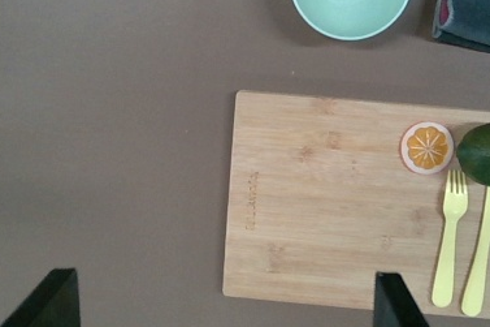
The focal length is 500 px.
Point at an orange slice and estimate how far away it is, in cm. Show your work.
Location: (426, 145)
Edge pixels: (426, 121), (426, 173)
Size in the image = 173 - 121 = 52 px
Real size ~ 5.7 cm
Distance from the camera = focal length * real size / size in the image = 500 * 5.7 / 52 = 54.8 cm
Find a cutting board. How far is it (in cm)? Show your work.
Location: (329, 210)
Edge pixels: (371, 308), (388, 102)
Size in the image = sqrt((388 - 371)**2 + (308 - 102)**2) = 207 px
Real size ~ 23.8 cm
Distance from the camera = focal length * real size / size in the image = 500 * 23.8 / 207 = 57.5 cm
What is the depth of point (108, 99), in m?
0.57
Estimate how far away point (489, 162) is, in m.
0.49
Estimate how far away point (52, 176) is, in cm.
58.5
